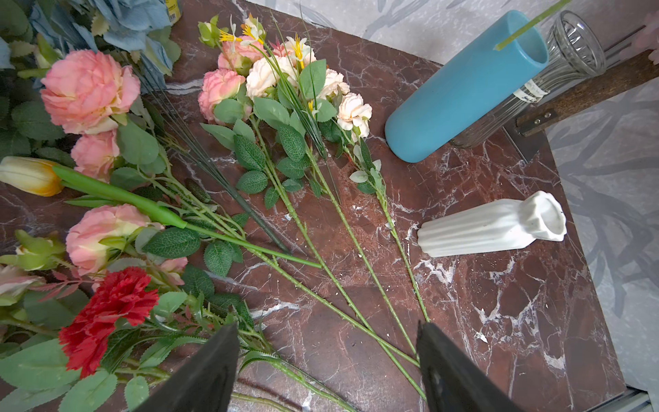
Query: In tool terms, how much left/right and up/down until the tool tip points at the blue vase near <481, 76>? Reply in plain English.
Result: Lining up the fingers on the blue vase near <481, 76> means moving them 184 millimetres right and 92 millimetres up.
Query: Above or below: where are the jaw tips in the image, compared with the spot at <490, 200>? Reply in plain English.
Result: The jaw tips appear below the spot at <490, 200> in the image.
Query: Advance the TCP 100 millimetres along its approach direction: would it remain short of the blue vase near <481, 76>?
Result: yes
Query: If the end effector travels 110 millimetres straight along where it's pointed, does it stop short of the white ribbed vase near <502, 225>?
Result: yes
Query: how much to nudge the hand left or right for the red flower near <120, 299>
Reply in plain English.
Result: Lining my fingers up with the red flower near <120, 299> takes a sideways move of 156 millimetres left.
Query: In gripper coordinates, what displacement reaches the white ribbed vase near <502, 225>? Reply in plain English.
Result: The fingertips will meet the white ribbed vase near <502, 225> after a gripper-frame move of 208 millimetres right, 56 millimetres down and 172 millimetres forward.
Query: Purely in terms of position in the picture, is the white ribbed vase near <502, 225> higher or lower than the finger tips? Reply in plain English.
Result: The white ribbed vase near <502, 225> is higher in the picture.
